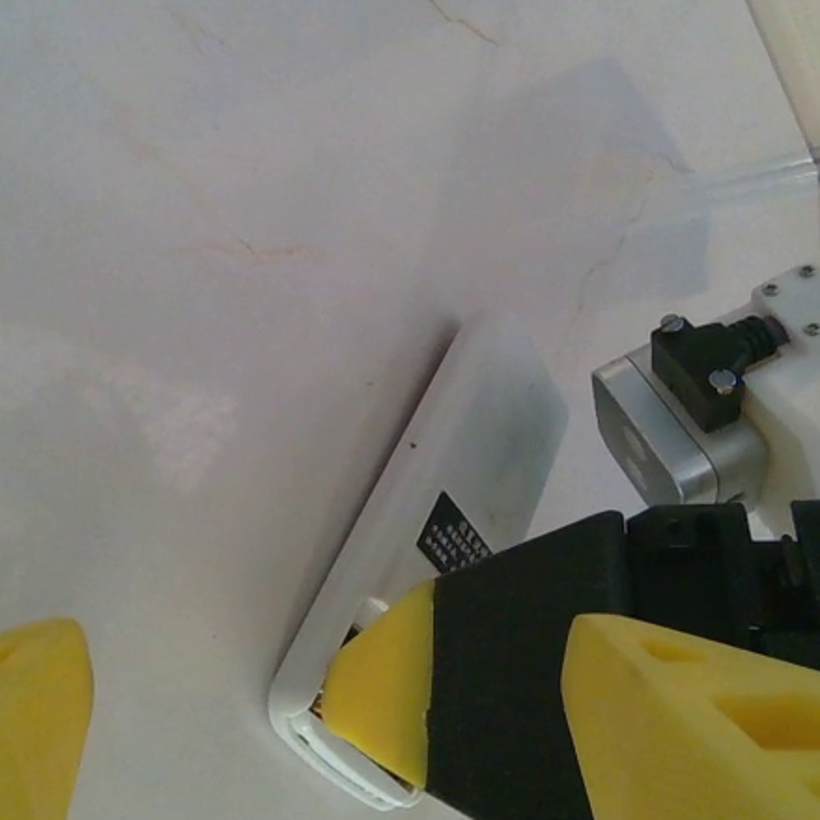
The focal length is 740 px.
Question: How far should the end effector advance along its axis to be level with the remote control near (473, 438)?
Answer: Still 4.1 in.

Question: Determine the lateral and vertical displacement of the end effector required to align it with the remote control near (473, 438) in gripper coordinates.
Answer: It's 1.6 in right and 1.1 in down in the gripper's frame.

